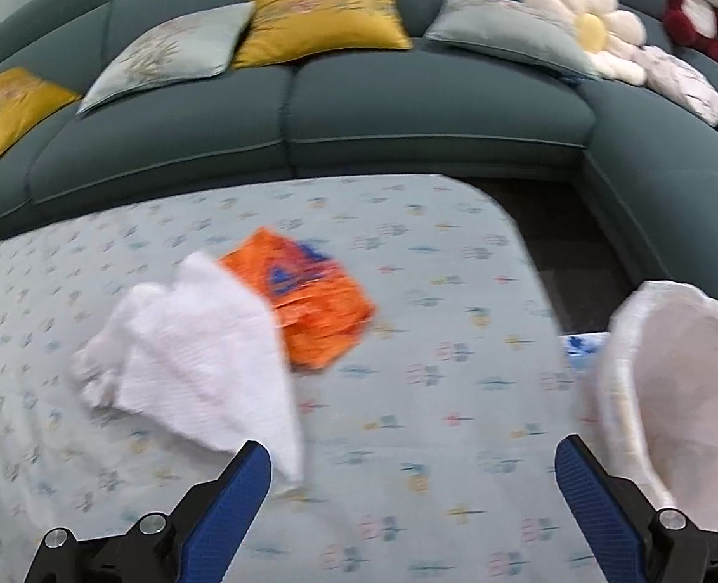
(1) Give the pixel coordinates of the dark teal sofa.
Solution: (409, 110)
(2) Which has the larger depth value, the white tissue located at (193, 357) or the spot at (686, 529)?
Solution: the white tissue located at (193, 357)
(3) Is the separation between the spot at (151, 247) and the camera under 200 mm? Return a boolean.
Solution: false
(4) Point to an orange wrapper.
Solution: (307, 303)
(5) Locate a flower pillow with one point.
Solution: (590, 28)
